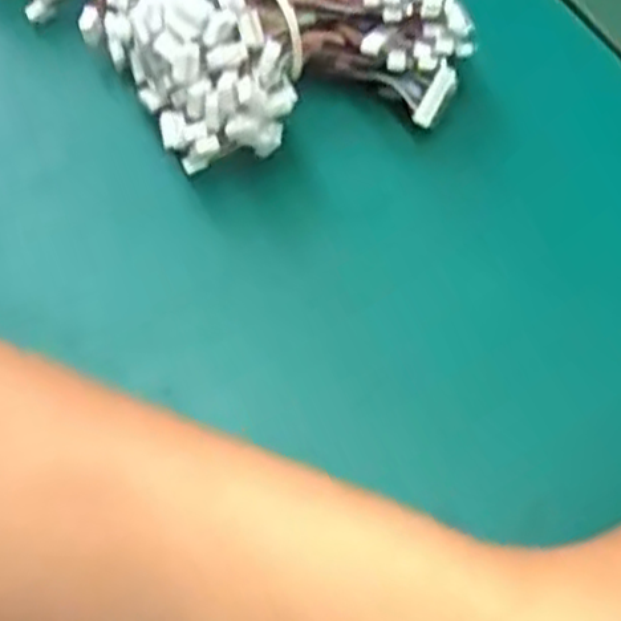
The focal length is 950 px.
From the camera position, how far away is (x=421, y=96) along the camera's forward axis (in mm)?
340

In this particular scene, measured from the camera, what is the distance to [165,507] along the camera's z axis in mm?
226

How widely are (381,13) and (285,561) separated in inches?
7.37

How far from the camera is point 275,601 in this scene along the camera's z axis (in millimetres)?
221

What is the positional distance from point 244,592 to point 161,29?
0.595 feet

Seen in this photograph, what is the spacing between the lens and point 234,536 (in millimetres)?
223

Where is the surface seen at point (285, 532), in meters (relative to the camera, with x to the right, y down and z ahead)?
(-0.006, 0.051, 0.223)

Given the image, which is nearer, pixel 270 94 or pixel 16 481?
pixel 16 481

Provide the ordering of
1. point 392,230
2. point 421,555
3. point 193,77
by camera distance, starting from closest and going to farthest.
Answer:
point 421,555 < point 193,77 < point 392,230

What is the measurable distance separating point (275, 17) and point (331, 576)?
0.195m

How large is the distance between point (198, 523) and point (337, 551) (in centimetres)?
3.3

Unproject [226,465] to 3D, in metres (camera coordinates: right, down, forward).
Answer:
(-0.020, 0.037, 0.231)

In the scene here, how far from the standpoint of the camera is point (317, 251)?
34.2cm

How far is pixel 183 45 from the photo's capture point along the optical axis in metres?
0.303

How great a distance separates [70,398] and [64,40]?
17.7 cm

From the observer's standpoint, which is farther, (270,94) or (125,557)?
(270,94)

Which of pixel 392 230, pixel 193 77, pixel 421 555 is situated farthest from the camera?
pixel 392 230

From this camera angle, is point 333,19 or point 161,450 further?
point 333,19

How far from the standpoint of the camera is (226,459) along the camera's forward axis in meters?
0.231

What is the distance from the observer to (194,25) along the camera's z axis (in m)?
0.303

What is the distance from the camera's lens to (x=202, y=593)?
223 millimetres

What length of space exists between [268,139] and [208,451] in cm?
12.8

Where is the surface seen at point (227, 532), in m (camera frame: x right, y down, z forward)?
(-0.019, 0.052, 0.223)
